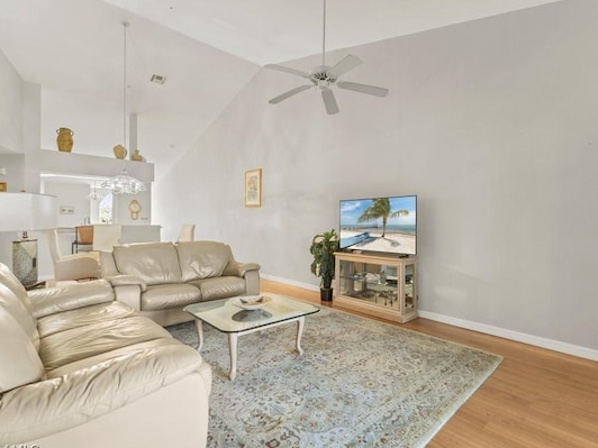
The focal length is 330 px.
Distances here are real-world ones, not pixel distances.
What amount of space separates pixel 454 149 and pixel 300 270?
3.05 meters

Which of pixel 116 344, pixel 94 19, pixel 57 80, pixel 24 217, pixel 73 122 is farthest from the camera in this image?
pixel 73 122

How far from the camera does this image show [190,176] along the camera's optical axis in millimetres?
8480

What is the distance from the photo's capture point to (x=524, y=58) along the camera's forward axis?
3070 millimetres

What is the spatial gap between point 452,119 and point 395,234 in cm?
146

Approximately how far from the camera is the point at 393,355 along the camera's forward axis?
112 inches

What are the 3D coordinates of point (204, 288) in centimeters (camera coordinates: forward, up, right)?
(367, -70, -102)

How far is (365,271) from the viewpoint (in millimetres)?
4295

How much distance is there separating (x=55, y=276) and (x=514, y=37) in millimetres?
6259

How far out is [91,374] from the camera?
4.38 feet

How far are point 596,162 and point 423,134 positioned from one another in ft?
5.57

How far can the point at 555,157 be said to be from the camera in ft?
9.47

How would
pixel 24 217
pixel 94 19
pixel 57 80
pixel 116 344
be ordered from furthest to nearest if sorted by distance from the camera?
1. pixel 57 80
2. pixel 94 19
3. pixel 24 217
4. pixel 116 344

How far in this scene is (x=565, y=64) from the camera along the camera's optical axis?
283cm

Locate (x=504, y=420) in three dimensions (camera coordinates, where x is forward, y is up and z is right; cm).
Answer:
(194, -121, 127)

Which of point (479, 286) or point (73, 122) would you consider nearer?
point (479, 286)

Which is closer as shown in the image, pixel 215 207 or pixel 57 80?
pixel 57 80

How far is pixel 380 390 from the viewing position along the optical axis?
7.51 ft

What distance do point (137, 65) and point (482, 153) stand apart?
556cm

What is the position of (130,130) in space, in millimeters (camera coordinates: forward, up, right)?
(7353, 2009, -3586)

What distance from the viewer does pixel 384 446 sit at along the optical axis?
1748 millimetres

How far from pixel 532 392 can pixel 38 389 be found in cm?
285
